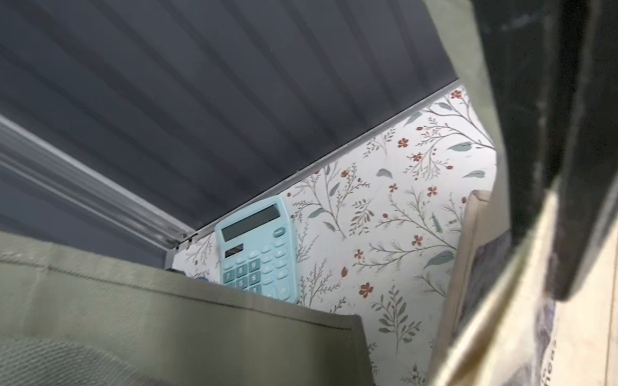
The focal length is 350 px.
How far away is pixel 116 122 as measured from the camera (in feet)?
1.786

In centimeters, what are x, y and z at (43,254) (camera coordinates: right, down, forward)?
(-12.0, 2.8, 19.1)

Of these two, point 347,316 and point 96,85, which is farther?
point 96,85

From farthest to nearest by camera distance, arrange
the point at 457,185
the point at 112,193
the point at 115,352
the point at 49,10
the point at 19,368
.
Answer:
1. the point at 112,193
2. the point at 49,10
3. the point at 457,185
4. the point at 115,352
5. the point at 19,368

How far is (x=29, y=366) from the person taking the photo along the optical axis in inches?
6.26

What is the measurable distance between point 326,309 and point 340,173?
188 mm

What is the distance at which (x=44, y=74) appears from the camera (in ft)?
1.615

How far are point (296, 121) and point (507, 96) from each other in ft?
1.696

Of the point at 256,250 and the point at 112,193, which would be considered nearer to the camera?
the point at 256,250

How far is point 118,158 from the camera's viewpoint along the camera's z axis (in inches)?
23.13

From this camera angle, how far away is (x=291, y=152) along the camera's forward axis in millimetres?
612

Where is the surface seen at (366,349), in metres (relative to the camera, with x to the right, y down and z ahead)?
(0.062, 0.152, 0.356)

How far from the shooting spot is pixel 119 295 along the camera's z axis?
0.676 ft

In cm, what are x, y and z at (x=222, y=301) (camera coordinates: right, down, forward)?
(-5.5, 6.9, 25.2)

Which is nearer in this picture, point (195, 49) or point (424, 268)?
point (424, 268)

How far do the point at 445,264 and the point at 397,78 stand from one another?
0.292 m

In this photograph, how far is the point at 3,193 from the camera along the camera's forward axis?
1.677 feet

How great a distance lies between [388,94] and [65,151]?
46.5cm

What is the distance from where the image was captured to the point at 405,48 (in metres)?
0.498

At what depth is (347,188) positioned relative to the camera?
1.635 feet

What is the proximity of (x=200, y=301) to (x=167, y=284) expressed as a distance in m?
0.023

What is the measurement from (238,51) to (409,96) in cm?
25.9

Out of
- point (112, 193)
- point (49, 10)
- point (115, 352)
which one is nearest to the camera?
point (115, 352)
